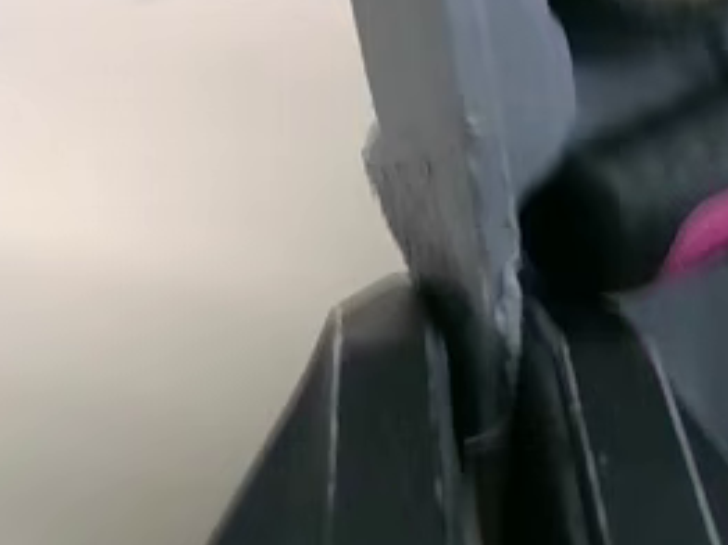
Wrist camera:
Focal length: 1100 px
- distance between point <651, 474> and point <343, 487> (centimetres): 2
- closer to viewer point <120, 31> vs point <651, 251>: point <651, 251>
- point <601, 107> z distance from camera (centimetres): 9
